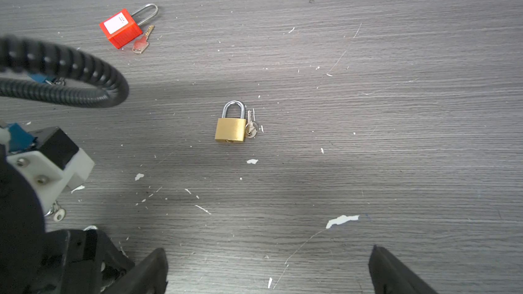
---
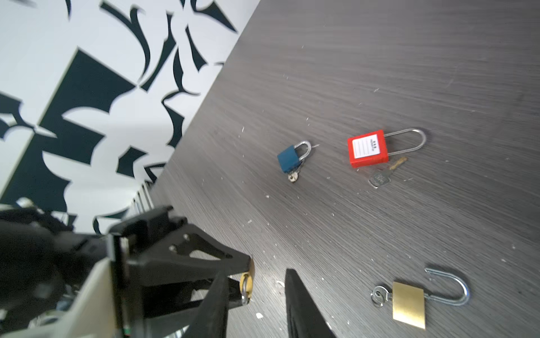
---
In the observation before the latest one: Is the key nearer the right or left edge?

left

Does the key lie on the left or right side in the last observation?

right

